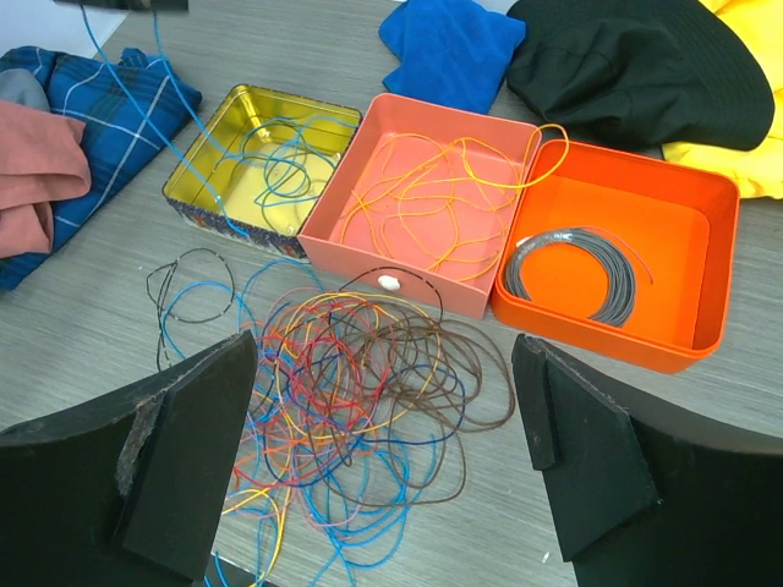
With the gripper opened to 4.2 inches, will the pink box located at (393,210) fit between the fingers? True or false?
false
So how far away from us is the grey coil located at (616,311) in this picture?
It's roughly 17.4 inches from the lens.
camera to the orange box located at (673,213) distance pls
It's 19.1 inches away.
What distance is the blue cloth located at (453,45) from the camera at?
Close to 22.1 inches.
